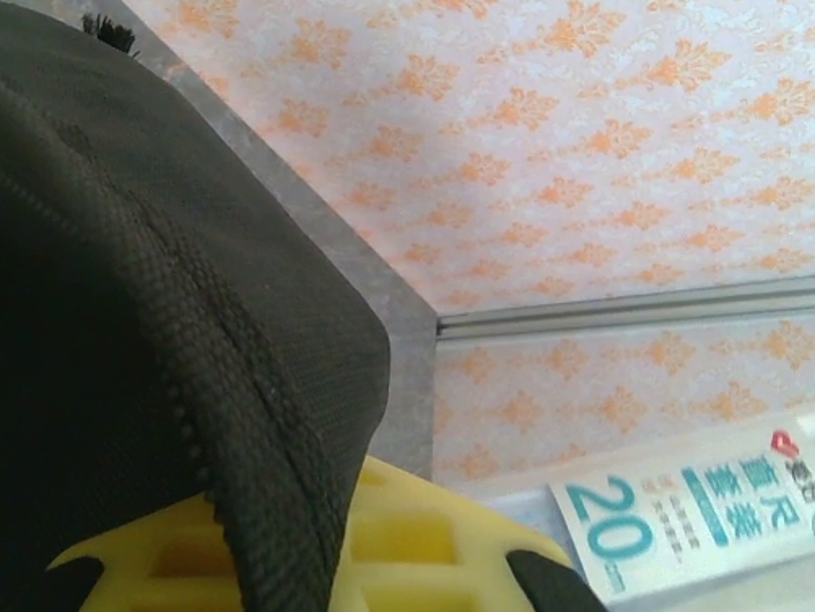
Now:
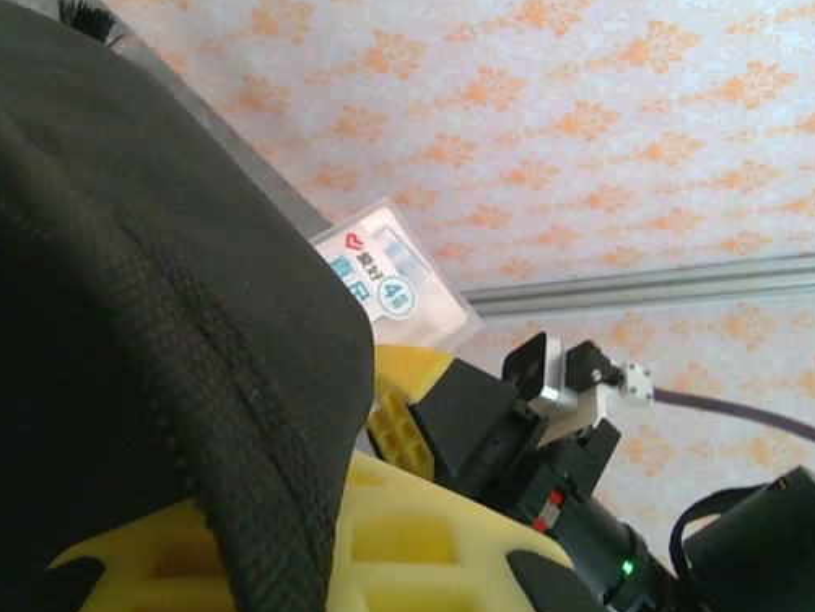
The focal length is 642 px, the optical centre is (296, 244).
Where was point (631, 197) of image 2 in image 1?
[665, 214]
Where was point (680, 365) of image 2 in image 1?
[721, 384]
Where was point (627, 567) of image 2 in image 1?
moved
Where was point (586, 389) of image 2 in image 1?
moved
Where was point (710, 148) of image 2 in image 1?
[743, 165]
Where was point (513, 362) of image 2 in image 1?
moved
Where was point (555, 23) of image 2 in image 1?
[584, 45]
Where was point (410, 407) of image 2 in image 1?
moved
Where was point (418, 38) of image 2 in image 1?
[451, 61]
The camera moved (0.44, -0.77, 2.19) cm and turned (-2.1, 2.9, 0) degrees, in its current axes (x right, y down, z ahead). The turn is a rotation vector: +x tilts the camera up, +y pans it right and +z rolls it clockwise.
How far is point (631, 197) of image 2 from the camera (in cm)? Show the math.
Match in image 1: (665, 214)
Lens distortion: small
Without the rotation = (665, 214) rotated by (2.1, -2.9, 0) degrees = (624, 191)
Parallax in x = 624 - 631 = -7 px, too small to triangulate
Depth by eye ~ 66.1 cm
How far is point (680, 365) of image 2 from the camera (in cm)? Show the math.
Match in image 1: (721, 384)
Lens distortion: small
Without the rotation = (721, 384) rotated by (2.1, -2.9, 0) degrees = (673, 356)
Parallax in y = 356 - 365 = -9 px, too small to triangulate
Depth by eye ~ 76.2 cm
